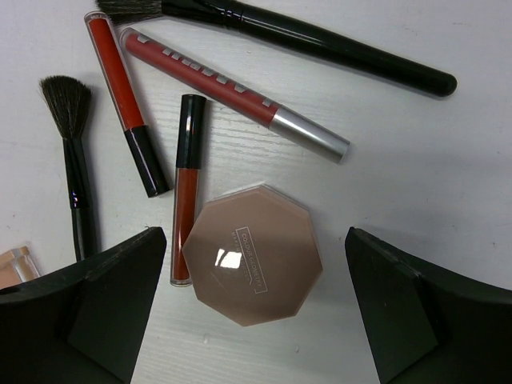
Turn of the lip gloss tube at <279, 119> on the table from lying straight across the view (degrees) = 28
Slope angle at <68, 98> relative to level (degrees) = 23
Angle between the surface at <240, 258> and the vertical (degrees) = 88
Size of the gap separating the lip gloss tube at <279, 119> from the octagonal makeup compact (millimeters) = 27
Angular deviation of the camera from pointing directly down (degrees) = 10
